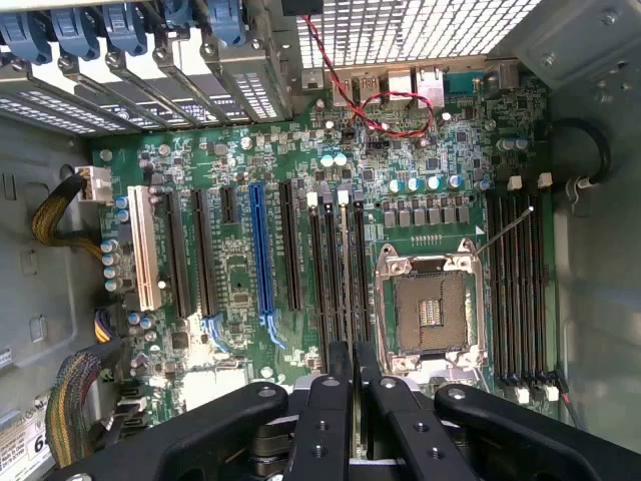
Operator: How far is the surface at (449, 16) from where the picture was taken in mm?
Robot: Estimated at 183 mm.
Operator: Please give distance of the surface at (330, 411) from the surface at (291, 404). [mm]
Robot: Roughly 17 mm in a straight line.
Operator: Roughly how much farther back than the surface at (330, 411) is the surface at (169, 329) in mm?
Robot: 193 mm farther.
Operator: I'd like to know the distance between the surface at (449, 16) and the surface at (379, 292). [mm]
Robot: Roughly 173 mm in a straight line.
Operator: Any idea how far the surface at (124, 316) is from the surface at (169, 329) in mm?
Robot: It comes to 32 mm.
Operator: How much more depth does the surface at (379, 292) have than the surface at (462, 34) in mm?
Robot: Around 77 mm deeper.
